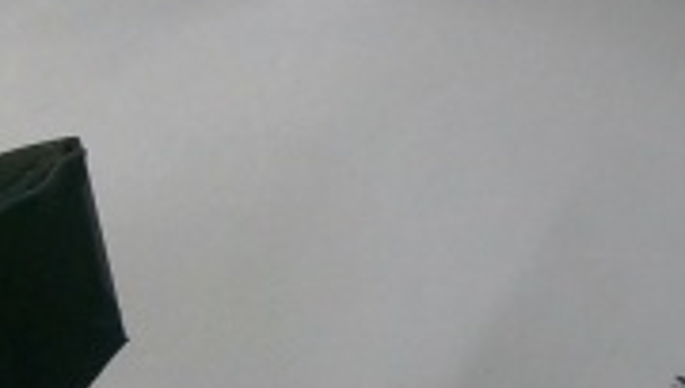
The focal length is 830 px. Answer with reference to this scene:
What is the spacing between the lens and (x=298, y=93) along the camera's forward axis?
223 mm

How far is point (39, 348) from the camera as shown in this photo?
0.08 meters

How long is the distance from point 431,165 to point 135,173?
73 millimetres

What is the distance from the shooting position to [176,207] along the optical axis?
20.5 centimetres

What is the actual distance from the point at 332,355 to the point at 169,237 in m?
0.05

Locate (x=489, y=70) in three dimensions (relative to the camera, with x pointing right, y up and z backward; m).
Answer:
(0.040, 0.033, -0.222)

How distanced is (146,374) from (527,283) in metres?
0.08

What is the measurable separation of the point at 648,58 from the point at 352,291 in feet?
0.35

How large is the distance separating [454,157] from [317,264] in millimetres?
44

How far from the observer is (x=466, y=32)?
0.23 metres

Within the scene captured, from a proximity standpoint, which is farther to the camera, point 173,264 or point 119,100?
point 119,100

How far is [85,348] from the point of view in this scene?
89mm

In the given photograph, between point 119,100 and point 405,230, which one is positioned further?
point 119,100

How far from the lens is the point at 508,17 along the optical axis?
233 millimetres

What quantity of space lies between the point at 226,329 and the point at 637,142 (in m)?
0.11

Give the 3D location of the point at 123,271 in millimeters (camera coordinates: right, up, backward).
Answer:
(-49, -18, -195)

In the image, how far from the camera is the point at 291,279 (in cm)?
18.9

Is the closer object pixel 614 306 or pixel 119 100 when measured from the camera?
pixel 614 306

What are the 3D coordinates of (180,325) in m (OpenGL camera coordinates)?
(-0.034, -0.029, -0.185)

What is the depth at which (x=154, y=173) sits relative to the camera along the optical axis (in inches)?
8.34

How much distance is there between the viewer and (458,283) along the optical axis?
0.18m
